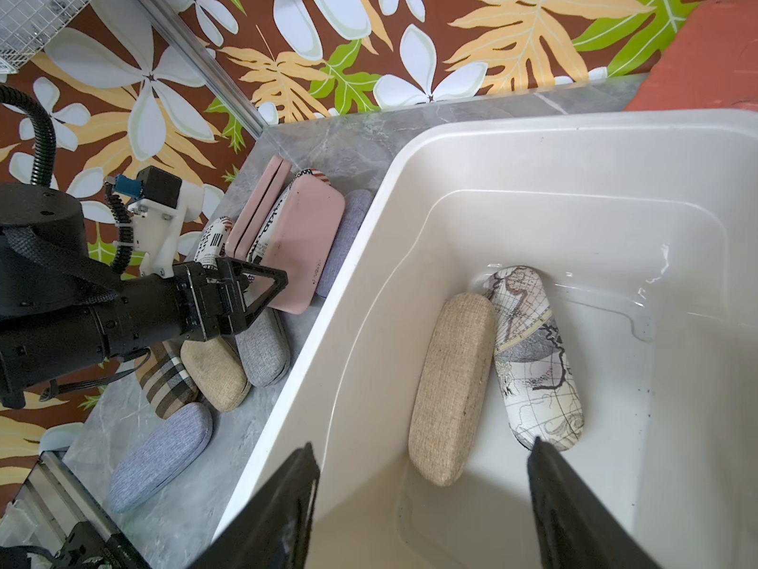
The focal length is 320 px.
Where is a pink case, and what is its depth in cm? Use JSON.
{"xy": [314, 204], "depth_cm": 41.6}
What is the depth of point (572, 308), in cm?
31.5
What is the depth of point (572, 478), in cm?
8.0
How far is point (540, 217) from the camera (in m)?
0.264
